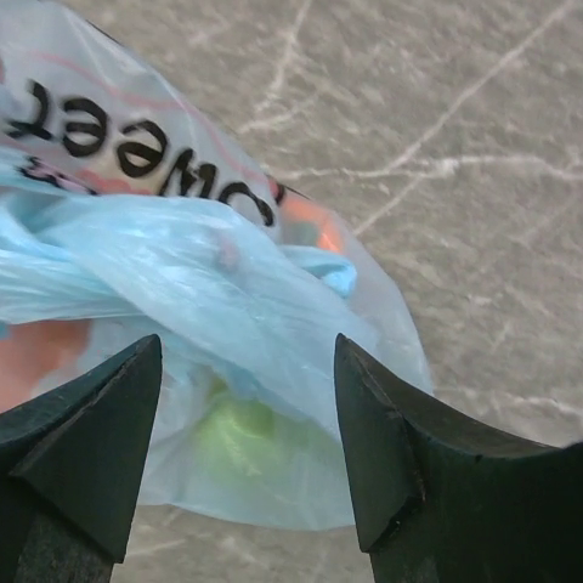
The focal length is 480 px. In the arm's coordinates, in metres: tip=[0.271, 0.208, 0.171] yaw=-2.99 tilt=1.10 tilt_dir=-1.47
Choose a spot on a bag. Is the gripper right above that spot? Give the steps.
Bag: pixel (11, 278)
Spot straight below the gripper: (240, 355)
Error right in the image ~ -0.078 m
Error up in the image ~ 0.024 m
Image right, in the arm's axes = (cos(yaw), sin(yaw)) = (cos(-2.99), sin(-2.99)) = (-0.989, -0.151)
Image up, in the arm's axes = (-sin(yaw), cos(yaw)) = (0.151, -0.989)
Move = error right * image right + error up * image up = -0.078 * (-0.989, -0.151) + 0.024 * (0.151, -0.989) = (0.081, -0.012) m
New position = tip + move = (0.271, 0.208) + (0.081, -0.012) = (0.352, 0.196) m
Distance to move = sqrt(0.081**2 + (-0.012)**2) = 0.082 m
Lined up (within 0.02 m)? 0.082 >= 0.02, so no
